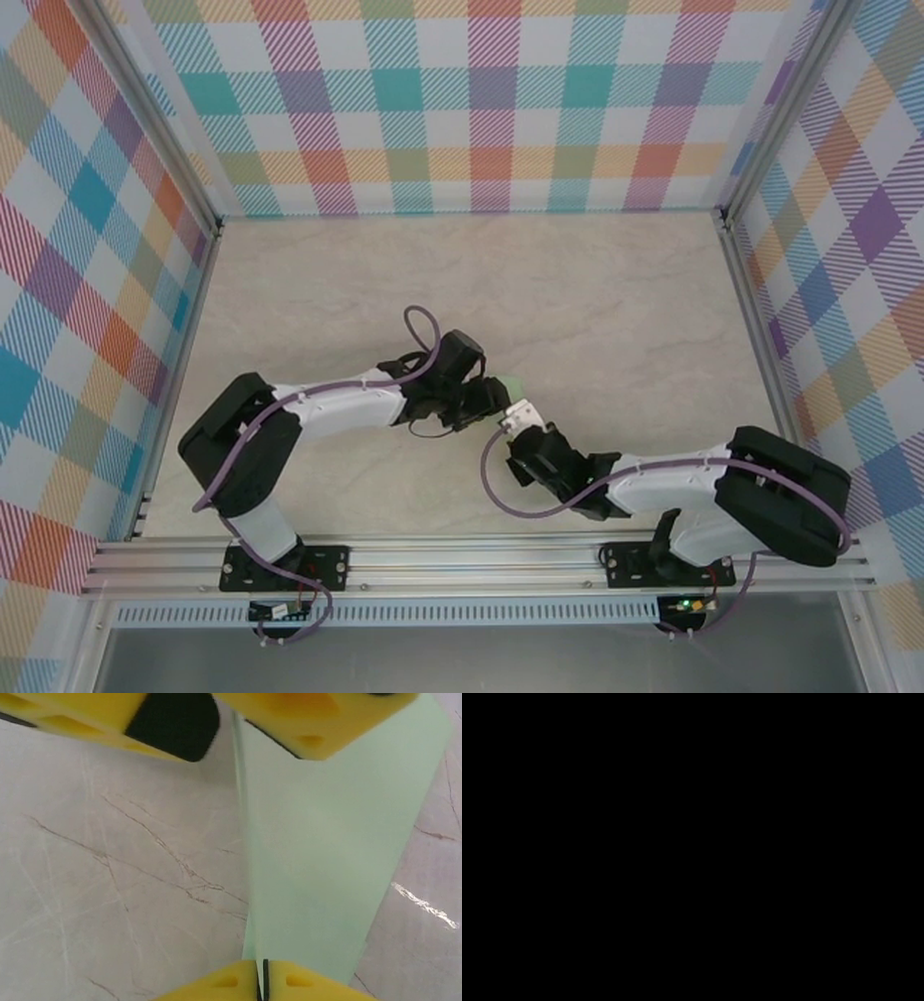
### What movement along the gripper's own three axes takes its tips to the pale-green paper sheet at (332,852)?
Right: 2.4 centimetres / up: 0.8 centimetres / forward: 4.9 centimetres

